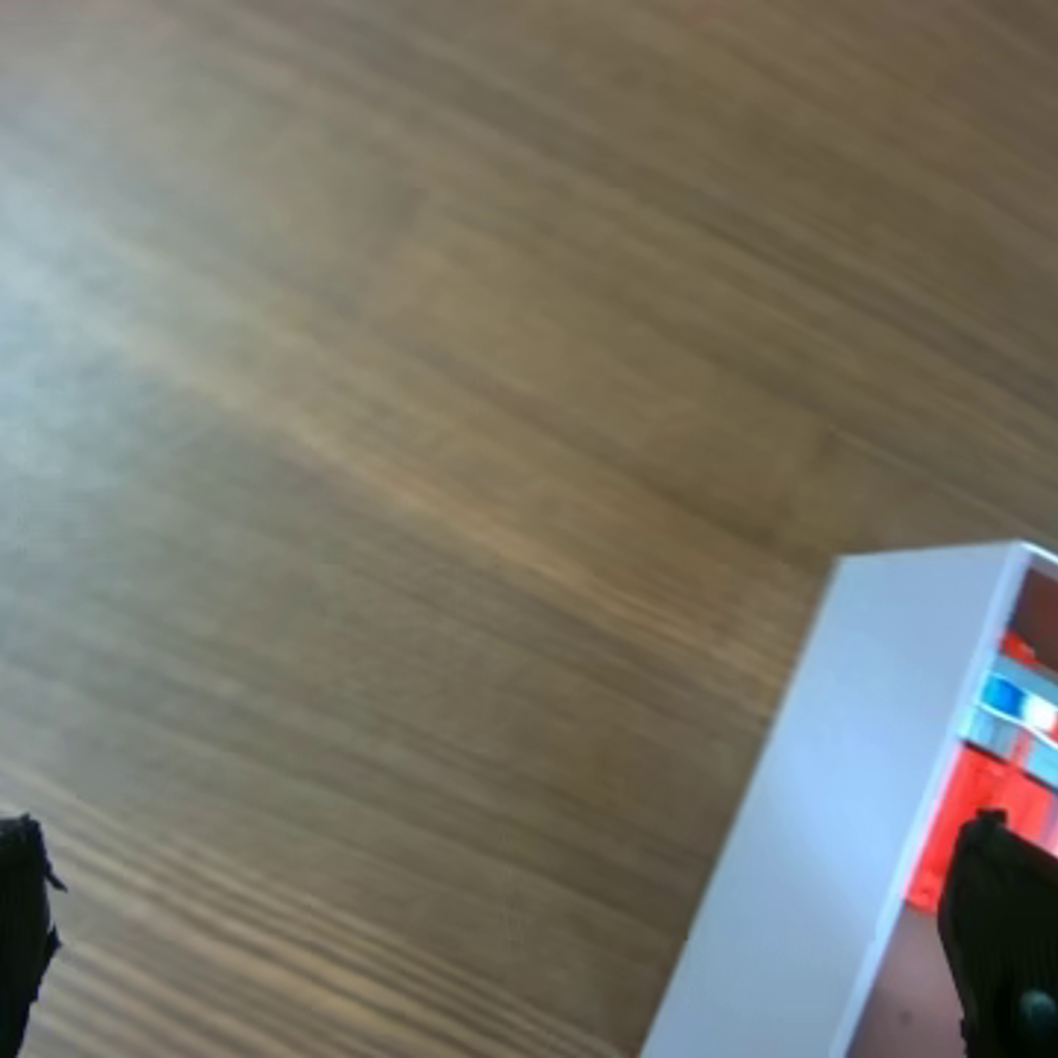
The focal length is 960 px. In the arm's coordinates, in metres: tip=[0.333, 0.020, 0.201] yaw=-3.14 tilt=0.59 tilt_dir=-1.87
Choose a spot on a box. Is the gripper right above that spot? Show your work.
Box: pixel (809, 974)
Going straight down, the gripper lands at: (368, 704)
Offset right in the picture: about 0.113 m
Offset up in the picture: about -0.066 m
Picture right, in the arm's axes = (cos(yaw), sin(yaw)) = (cos(-3.14), sin(-3.14)) = (-1.000, -0.002)
Picture up, in the arm's axes = (-sin(yaw), cos(yaw)) = (0.002, -1.000)
Move = offset right * picture right + offset up * picture up = 0.113 * (-1.000, -0.002) + (-0.066) * (0.002, -1.000) = (-0.113, 0.066) m
Goal = tip + move = (0.333, 0.020) + (-0.113, 0.066) = (0.220, 0.086) m
Length of the move = sqrt((-0.113)^2 + 0.066^2) = 0.131 m
Lined up (within 0.02 m)? 0.131 >= 0.02, so no
